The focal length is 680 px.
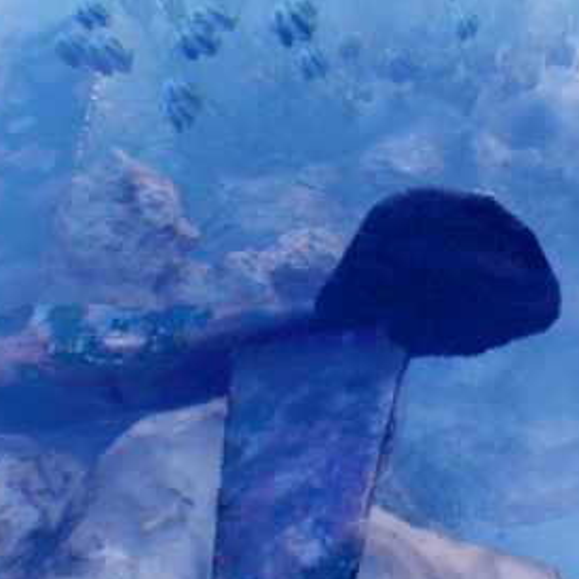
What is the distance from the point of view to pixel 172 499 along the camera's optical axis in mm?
6959

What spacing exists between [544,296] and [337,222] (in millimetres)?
6662

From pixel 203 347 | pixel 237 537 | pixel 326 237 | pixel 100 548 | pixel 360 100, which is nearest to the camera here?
pixel 237 537

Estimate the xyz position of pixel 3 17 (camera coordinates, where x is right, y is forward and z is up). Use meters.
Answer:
(-7.60, 20.23, 7.63)

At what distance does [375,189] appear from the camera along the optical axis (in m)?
12.1

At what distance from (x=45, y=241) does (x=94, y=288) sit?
1984 millimetres

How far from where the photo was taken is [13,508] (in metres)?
6.77

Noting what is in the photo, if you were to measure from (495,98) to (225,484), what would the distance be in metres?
10.6

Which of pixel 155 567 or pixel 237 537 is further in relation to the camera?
pixel 155 567

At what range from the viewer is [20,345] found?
7082 millimetres

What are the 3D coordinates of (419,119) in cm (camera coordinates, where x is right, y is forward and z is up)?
(263, 1306, 343)

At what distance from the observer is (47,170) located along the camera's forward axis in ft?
35.5

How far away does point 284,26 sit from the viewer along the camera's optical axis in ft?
27.5

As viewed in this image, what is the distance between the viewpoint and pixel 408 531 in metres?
6.08

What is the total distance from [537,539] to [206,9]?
631 inches

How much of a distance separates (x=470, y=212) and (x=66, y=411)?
4.59m

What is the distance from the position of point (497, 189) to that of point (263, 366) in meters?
8.06

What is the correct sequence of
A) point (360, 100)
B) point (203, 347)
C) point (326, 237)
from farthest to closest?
point (360, 100), point (326, 237), point (203, 347)

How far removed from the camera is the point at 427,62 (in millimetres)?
13011

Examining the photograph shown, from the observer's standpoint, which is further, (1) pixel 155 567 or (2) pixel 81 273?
(2) pixel 81 273

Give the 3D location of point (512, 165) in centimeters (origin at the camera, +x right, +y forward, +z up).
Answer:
(439, 1253, 244)

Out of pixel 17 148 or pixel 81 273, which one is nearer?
pixel 81 273

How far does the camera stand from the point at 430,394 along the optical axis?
14.9 metres
